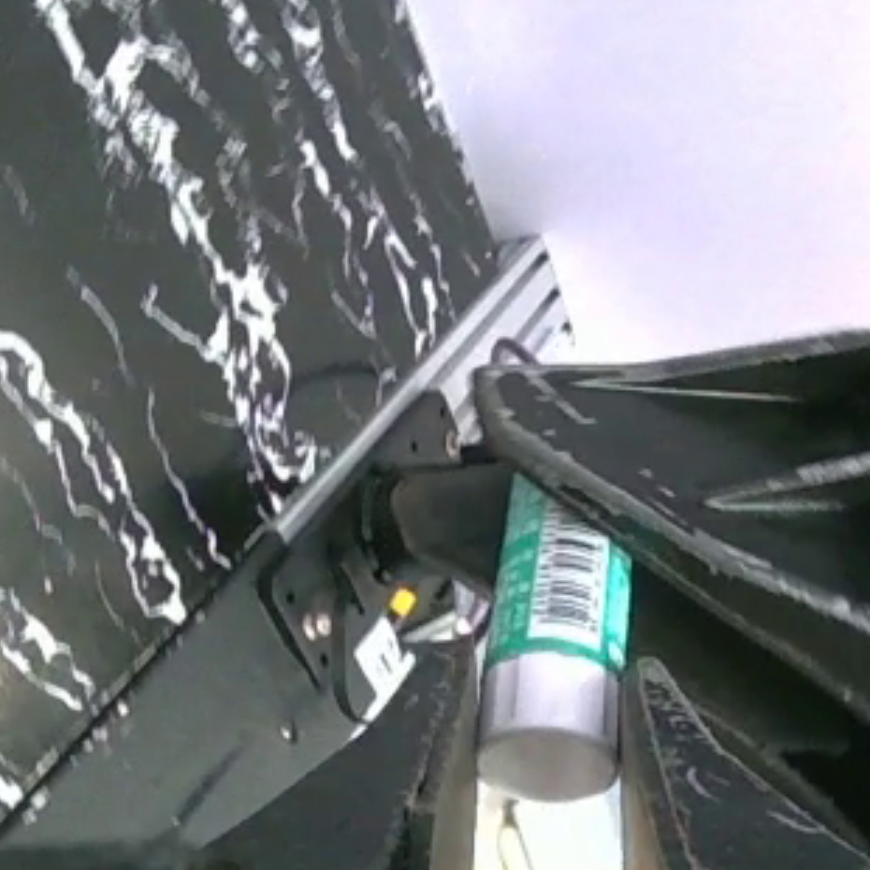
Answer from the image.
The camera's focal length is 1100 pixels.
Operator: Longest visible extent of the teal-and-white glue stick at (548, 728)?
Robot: about 4.2 centimeters
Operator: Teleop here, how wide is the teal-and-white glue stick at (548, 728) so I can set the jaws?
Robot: about 1.8 centimeters
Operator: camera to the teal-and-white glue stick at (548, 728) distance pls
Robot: about 13.5 centimeters
